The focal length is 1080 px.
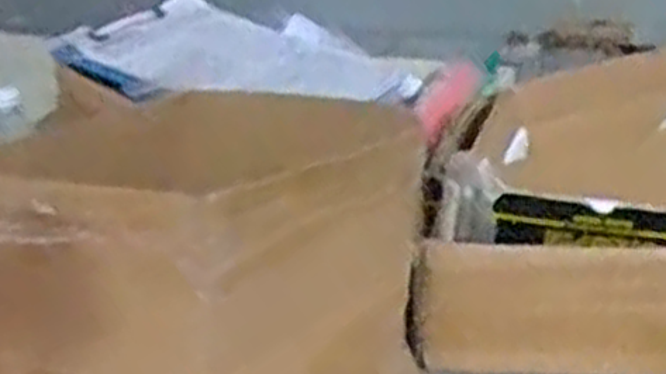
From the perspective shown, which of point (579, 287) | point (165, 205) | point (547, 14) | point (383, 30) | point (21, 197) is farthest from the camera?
point (383, 30)

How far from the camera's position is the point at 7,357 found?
2.390ft

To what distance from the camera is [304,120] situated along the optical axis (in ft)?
3.182

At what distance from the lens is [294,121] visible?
975 millimetres

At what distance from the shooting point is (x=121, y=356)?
68.2cm

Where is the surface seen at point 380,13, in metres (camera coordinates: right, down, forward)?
(0.057, -0.205, 1.291)

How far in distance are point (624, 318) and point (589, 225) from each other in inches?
3.30

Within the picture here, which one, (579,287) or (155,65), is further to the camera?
(155,65)

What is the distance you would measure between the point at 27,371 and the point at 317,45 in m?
0.712

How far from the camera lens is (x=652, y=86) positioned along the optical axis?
1025 mm

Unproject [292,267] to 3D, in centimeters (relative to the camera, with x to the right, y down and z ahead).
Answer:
(-2.8, 5.5, 73.0)

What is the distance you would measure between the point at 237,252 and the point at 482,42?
2.144 ft

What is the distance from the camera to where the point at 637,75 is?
3.386 feet

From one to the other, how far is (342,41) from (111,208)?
2.302 ft

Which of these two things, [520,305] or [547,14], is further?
[547,14]

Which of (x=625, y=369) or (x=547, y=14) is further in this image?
(x=547, y=14)

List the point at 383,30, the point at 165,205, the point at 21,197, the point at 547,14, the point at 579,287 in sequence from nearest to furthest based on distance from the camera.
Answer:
1. the point at 165,205
2. the point at 21,197
3. the point at 579,287
4. the point at 547,14
5. the point at 383,30

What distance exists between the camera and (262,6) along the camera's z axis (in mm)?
1372

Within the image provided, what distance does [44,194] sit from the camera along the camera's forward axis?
0.707 meters

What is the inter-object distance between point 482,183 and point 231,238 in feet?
0.981

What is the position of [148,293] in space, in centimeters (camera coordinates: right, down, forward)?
(-11.3, 6.5, 66.6)

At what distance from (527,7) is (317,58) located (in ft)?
0.807

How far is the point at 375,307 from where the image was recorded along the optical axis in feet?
2.876
